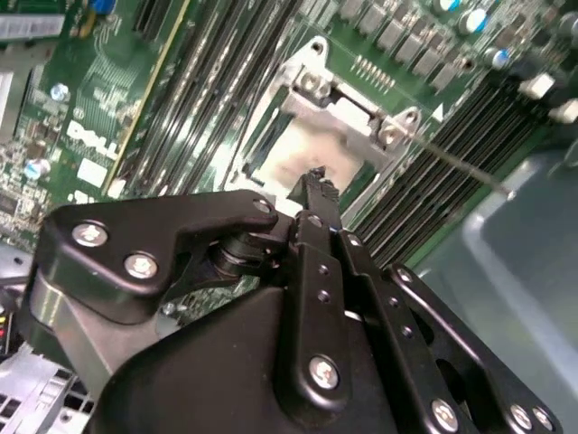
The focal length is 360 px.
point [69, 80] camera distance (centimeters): 16.8
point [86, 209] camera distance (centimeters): 7.6
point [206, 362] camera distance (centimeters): 6.3
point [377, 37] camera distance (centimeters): 15.4
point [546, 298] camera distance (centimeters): 14.3
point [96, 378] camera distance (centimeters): 6.2
